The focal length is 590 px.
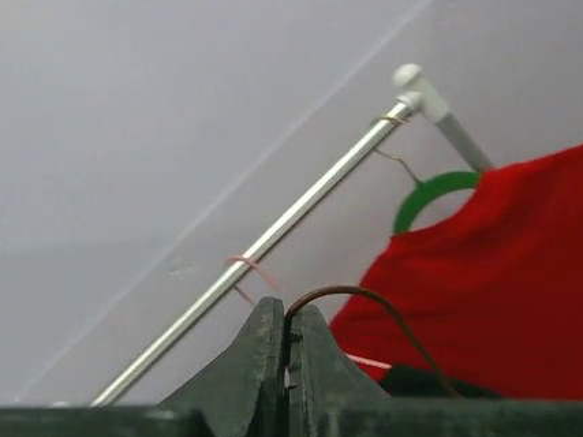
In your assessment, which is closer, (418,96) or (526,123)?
(418,96)

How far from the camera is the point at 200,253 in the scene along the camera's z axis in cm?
75.1

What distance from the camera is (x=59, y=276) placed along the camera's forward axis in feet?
2.344

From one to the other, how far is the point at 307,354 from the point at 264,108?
0.681m

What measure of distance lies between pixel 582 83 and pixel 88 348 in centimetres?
77.6

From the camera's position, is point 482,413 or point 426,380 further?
point 426,380

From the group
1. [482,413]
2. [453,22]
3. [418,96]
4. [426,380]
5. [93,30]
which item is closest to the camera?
[482,413]

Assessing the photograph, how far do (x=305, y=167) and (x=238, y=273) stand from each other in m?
0.250

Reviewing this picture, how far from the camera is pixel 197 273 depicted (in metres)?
0.751

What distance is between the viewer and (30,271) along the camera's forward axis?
2.322 ft

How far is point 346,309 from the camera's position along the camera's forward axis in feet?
2.148

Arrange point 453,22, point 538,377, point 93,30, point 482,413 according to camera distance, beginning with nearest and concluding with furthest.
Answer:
point 482,413 < point 538,377 < point 93,30 < point 453,22

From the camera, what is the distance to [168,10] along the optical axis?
0.734 meters

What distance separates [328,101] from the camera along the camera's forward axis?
78.1 centimetres

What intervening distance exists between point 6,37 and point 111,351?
39.4 centimetres

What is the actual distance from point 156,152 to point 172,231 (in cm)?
10.0

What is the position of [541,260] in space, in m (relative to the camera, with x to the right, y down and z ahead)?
(0.262, 0.044, 0.616)

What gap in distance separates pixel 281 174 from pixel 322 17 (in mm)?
211

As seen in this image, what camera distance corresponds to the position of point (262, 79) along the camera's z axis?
76.2 cm

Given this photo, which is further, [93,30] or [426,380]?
[93,30]

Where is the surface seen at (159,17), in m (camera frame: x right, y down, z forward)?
(-0.162, -0.246, 0.732)

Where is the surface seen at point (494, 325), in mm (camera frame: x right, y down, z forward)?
(224, 118, 645)

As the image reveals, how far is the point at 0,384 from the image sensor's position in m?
0.703
